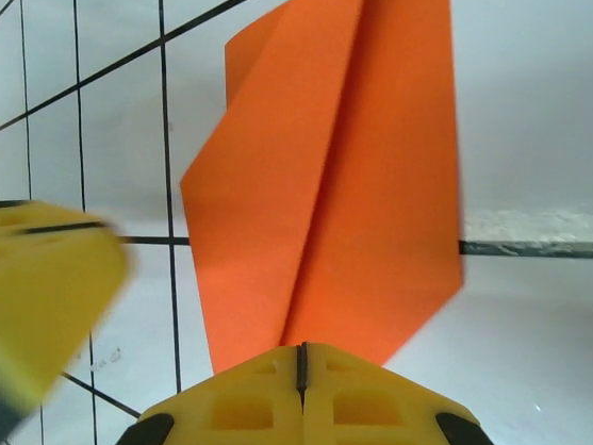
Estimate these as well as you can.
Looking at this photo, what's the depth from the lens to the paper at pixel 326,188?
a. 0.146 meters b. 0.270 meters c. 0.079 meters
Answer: a.
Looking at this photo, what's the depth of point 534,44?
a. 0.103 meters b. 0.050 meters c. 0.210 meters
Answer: a.
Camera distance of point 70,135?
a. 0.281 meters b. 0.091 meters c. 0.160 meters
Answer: a.
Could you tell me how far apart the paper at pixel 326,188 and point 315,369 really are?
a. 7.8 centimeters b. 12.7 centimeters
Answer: a.
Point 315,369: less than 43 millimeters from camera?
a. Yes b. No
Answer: b.
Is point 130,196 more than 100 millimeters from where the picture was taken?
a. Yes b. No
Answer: a.
